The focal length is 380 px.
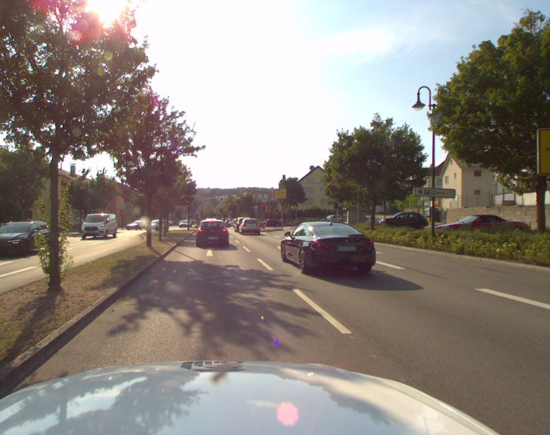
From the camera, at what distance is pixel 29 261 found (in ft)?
41.6

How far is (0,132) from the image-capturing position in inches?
256

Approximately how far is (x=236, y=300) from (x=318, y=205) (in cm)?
7607

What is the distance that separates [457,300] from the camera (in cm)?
750

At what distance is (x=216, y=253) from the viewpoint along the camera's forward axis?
16.3 metres

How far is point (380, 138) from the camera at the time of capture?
2552 centimetres

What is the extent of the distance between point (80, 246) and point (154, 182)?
25.1 feet

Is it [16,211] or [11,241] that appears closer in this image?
[11,241]

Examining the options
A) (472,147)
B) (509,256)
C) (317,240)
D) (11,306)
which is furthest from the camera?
(472,147)

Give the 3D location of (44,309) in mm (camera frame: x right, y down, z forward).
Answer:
(-3520, 1396, 5304)

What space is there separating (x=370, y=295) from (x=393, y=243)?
1283 centimetres

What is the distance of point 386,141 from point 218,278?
18.7m

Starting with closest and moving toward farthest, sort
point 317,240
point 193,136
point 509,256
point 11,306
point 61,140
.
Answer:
point 11,306 → point 61,140 → point 317,240 → point 509,256 → point 193,136

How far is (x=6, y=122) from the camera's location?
20.1ft

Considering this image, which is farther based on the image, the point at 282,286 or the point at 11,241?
the point at 11,241

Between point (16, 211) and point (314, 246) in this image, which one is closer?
point (314, 246)

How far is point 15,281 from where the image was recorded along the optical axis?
8.51 m

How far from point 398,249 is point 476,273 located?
728 cm

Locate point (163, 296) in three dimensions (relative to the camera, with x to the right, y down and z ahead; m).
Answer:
(-2.22, 1.53, 7.21)

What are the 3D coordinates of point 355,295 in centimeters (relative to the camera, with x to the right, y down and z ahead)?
(146, 148, 780)

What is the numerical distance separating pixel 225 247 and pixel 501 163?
39.0 feet

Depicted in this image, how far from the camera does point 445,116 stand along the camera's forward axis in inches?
626

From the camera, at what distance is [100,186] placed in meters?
50.0
